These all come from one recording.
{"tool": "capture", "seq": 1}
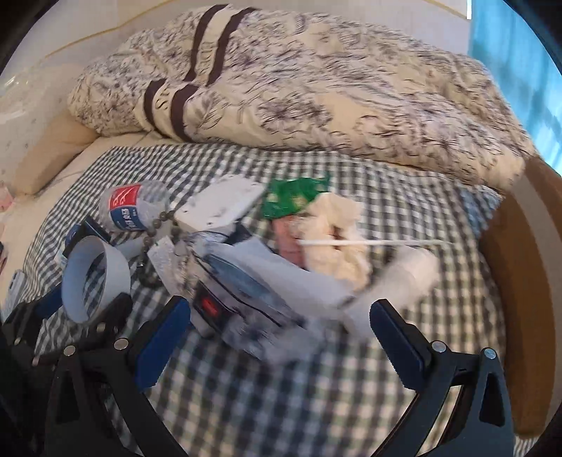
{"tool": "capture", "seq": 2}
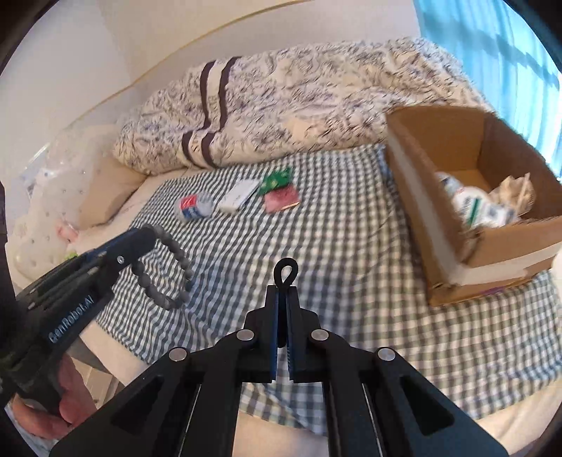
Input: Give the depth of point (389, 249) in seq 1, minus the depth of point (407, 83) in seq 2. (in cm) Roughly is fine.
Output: -20 cm.
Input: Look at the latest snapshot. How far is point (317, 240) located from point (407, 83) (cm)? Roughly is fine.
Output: 52 cm.
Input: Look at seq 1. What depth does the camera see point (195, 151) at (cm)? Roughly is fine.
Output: 34 cm.
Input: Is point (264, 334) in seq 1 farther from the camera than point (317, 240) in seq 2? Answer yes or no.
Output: No.
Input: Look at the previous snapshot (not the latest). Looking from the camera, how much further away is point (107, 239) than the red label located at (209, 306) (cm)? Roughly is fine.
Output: 6 cm.
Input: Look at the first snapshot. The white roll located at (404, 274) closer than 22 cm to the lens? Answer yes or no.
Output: Yes.
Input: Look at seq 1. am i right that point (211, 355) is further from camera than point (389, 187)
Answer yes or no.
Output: No.
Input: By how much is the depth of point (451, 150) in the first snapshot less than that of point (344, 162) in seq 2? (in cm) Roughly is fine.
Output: 20 cm.
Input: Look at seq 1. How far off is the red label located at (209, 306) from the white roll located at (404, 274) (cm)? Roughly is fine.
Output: 15 cm.
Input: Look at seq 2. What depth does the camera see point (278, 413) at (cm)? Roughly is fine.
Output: 18 cm.
